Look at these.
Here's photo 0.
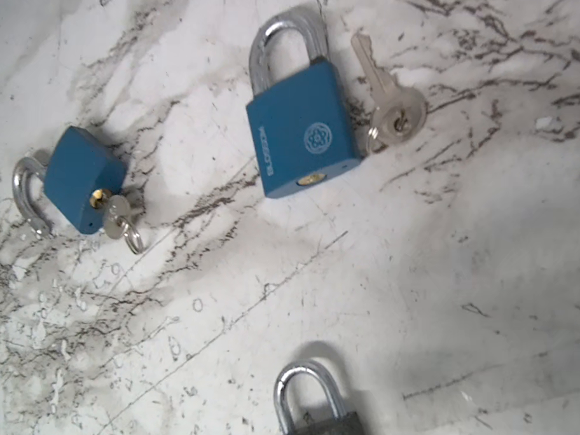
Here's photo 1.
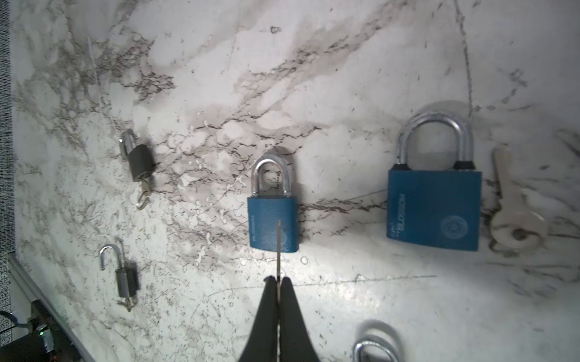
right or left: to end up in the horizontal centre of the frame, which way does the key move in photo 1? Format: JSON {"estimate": "left"}
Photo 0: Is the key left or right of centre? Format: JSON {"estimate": "right"}
